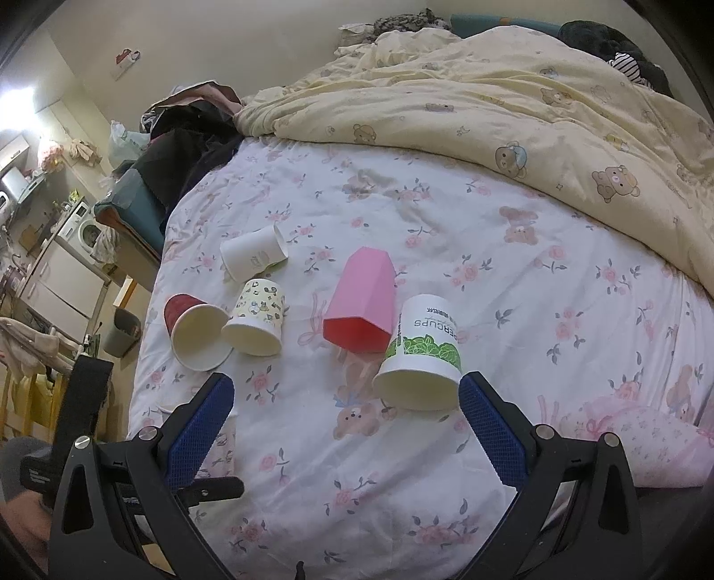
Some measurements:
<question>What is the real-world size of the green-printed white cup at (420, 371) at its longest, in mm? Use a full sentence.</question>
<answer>End to end, the green-printed white cup at (420, 371) spans about 99 millimetres.</answer>
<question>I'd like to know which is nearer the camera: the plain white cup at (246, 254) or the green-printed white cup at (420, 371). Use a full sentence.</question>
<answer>The plain white cup at (246, 254) and the green-printed white cup at (420, 371) differ in depth, and the closer of them is the green-printed white cup.</answer>
